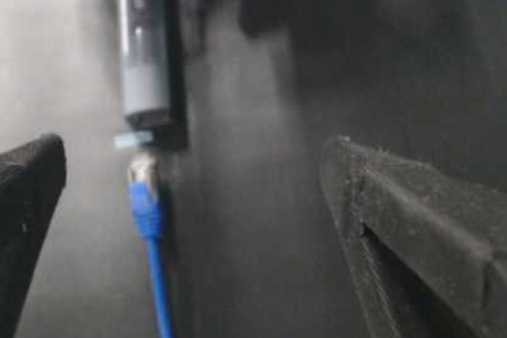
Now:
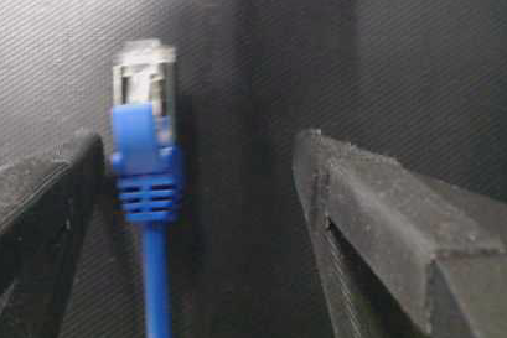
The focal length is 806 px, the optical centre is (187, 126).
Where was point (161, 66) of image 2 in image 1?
[150, 179]
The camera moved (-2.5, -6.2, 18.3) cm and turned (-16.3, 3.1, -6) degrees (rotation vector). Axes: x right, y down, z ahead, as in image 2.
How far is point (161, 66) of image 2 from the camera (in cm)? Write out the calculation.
In image 1: (150, 179)
Lens distortion: small
Corrected for the turn = (150, 179) rotated by (16.3, -3.1, 6) degrees = (111, -60)
Parallax in y = -60 − 66 = -126 px
Pixels from centre = -60 − 126 = -186 px
Depth = (focal length × move down − pixels from centre × move ahead) / parallax = (806 × (-6.2) − (-186) × 18.3) / (-126) = (-4997.2 − (-3403.8)) / (-126) = -1593.4 / (-126) = 12.6 cm
